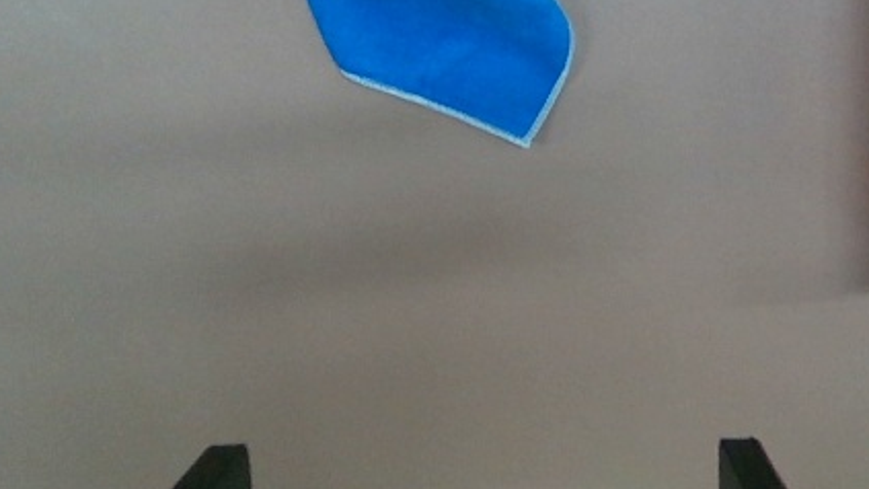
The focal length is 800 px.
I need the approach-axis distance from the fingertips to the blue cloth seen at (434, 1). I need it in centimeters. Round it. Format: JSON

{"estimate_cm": 42}

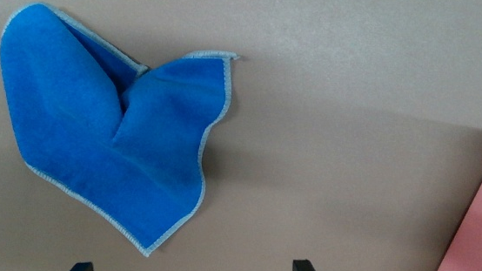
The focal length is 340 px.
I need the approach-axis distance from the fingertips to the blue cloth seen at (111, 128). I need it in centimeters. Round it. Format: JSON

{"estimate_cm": 9}

